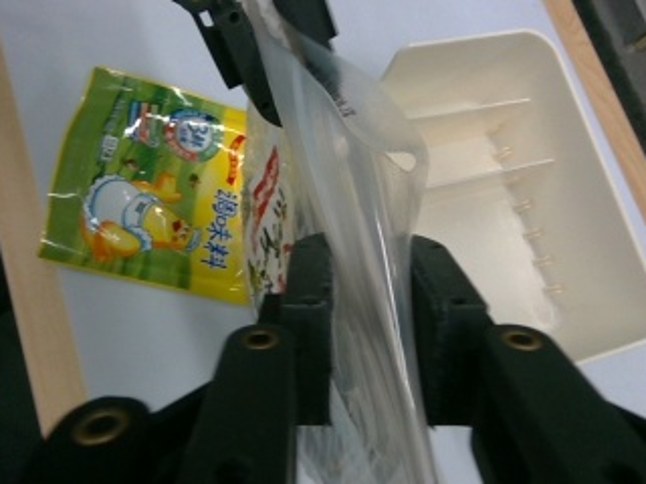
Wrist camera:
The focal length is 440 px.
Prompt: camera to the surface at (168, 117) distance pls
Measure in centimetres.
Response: ~31.6 centimetres

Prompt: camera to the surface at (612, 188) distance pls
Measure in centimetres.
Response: ~29.9 centimetres

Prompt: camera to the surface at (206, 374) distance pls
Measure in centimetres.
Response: ~30.5 centimetres

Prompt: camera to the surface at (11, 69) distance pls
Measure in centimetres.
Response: ~32.7 centimetres

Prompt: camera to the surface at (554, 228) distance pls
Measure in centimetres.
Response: ~35.2 centimetres

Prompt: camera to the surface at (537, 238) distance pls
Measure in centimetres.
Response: ~36.9 centimetres

